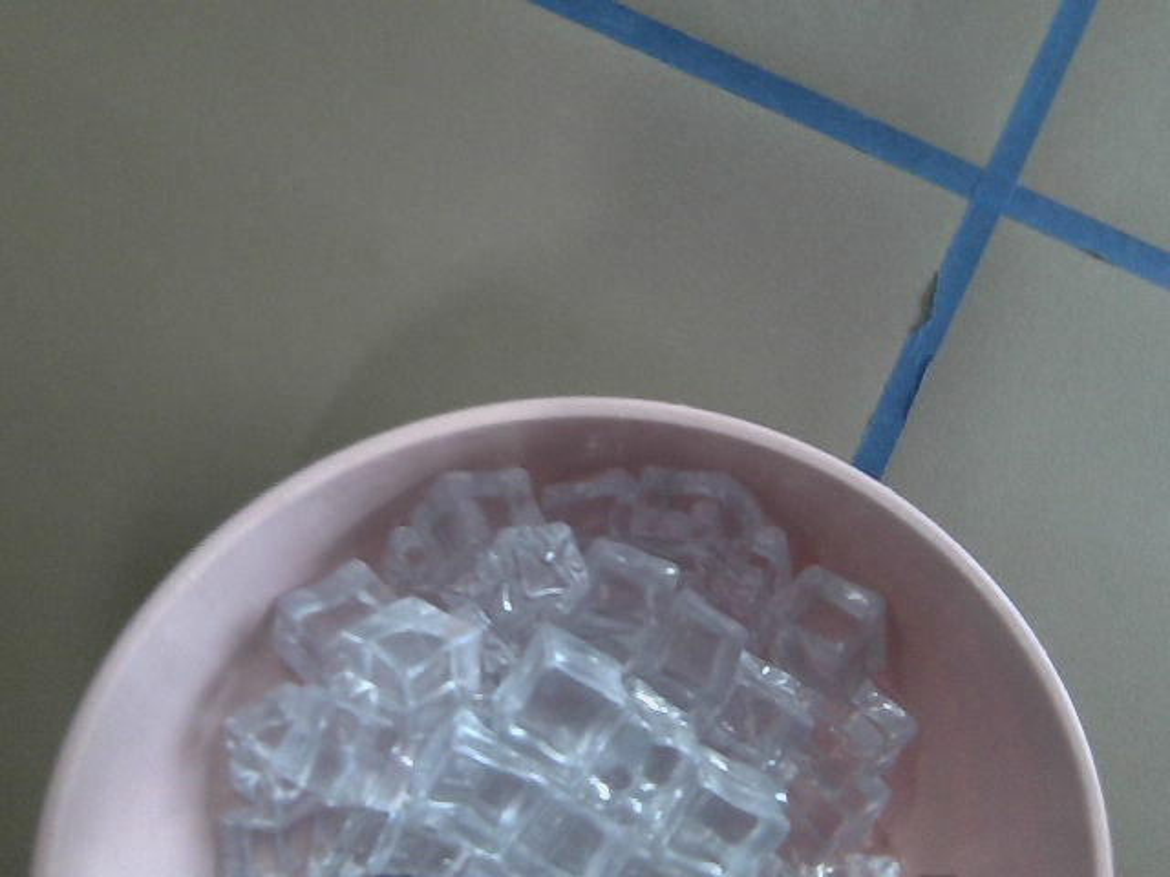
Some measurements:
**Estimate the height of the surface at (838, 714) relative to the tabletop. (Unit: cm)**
4.4cm

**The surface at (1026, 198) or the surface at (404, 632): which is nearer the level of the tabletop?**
The surface at (1026, 198)

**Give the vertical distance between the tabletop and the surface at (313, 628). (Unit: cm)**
5.1cm

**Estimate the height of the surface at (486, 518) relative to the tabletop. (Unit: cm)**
4.7cm

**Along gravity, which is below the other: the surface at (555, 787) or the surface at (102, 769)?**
The surface at (555, 787)

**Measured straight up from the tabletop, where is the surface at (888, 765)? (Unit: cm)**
4.1cm

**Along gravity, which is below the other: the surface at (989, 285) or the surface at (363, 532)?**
The surface at (989, 285)

